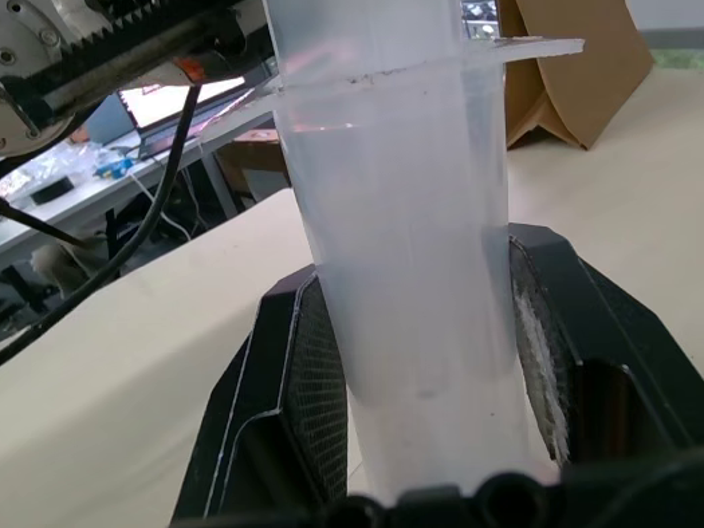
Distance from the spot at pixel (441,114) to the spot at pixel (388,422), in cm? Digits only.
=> 5.5
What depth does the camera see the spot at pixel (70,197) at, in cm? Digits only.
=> 117.8
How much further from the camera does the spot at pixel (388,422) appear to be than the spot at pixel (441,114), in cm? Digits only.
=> 2.0
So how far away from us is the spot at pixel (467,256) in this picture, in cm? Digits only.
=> 8.3
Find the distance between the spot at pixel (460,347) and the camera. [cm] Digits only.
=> 8.9
